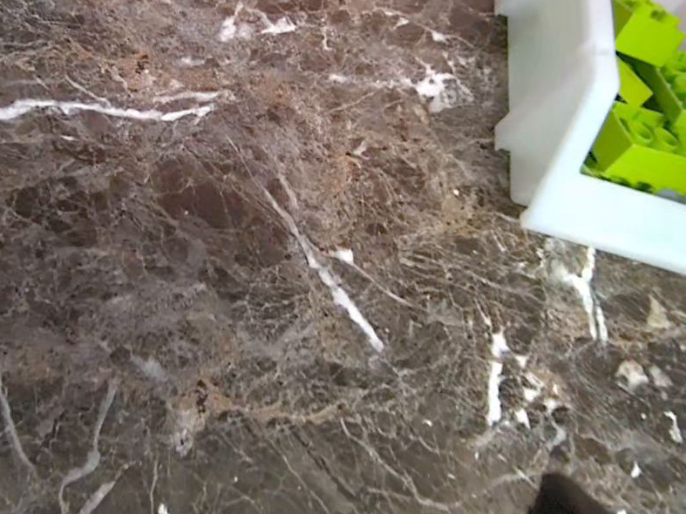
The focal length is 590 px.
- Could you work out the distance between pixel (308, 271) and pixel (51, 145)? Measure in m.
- 0.13 meters.
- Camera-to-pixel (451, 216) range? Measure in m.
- 0.31 meters.
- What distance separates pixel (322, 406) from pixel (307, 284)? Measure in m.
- 0.05 meters.
